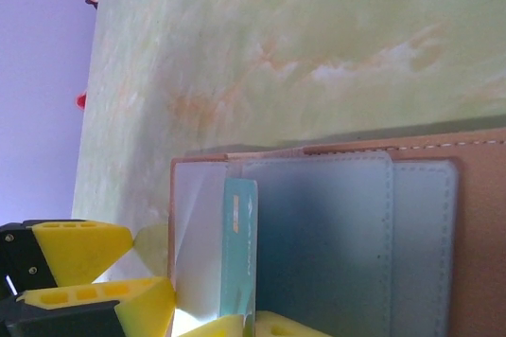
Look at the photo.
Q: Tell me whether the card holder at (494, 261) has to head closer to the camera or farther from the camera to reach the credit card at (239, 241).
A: farther
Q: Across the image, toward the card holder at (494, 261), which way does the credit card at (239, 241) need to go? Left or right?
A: right
